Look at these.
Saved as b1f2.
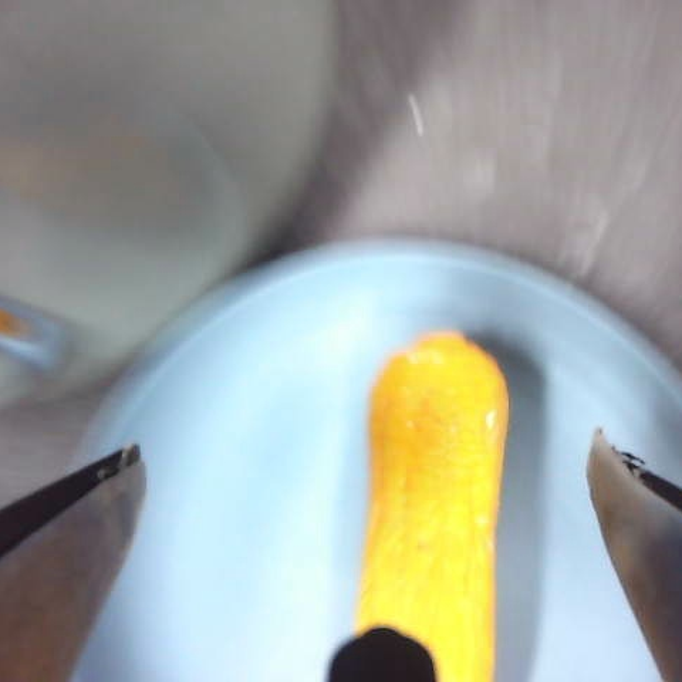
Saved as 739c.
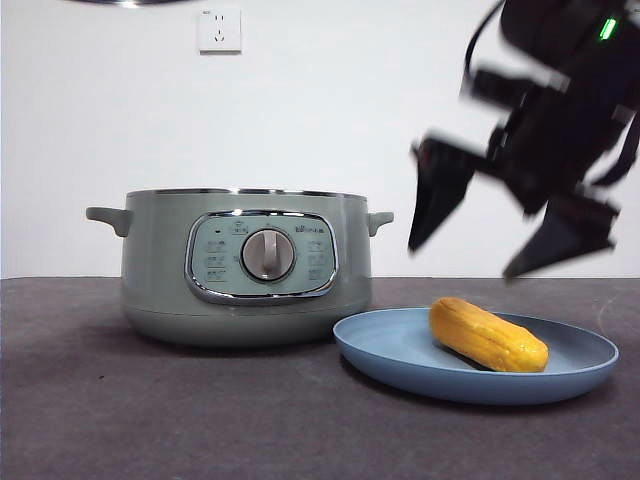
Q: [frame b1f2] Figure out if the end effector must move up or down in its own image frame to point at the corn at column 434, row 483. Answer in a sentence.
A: In the wrist camera frame, the gripper points at the corn at column 434, row 483 by going down.
